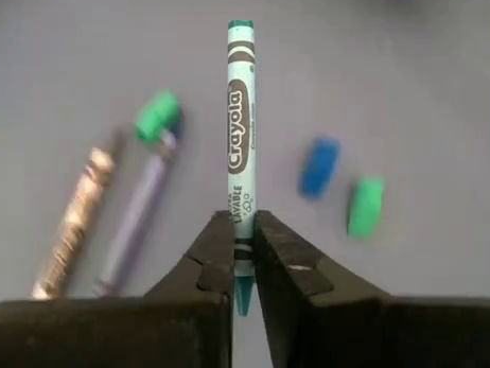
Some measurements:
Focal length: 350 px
Prompt: Which direction, right or left as seen in the image, should the teal crayon at pixel (239, 135) be nudged to get it farther from the grey-brown crayon at pixel (75, 229)?
Response: right

Prompt: Suppose the grey-brown crayon at pixel (75, 229) got nudged directly toward the teal crayon at pixel (239, 135). Would it move to the left or right in the image?
Response: right

